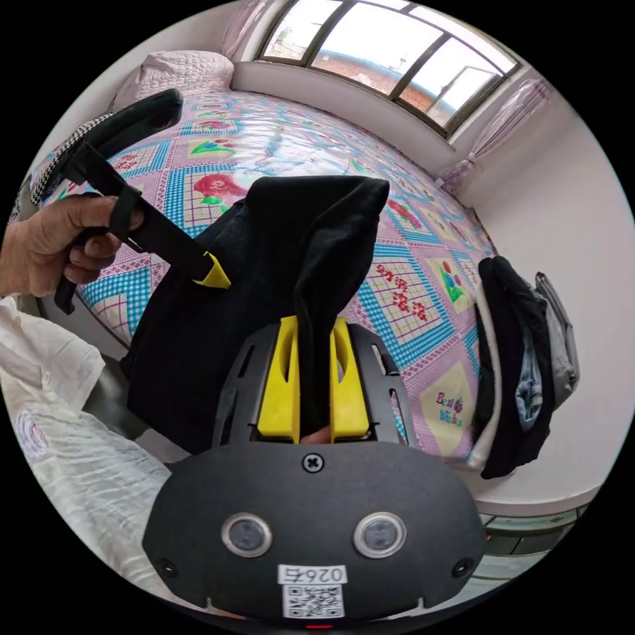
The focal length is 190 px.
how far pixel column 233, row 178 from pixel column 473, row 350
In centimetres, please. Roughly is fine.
79 centimetres

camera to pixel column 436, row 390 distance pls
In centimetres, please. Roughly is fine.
33 centimetres

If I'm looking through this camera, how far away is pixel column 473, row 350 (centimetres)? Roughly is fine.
44 centimetres

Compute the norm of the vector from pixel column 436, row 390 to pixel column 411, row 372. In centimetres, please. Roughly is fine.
9 centimetres

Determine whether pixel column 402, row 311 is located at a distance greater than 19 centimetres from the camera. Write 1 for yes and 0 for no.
1

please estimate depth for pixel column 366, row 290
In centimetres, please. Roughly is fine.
33 centimetres

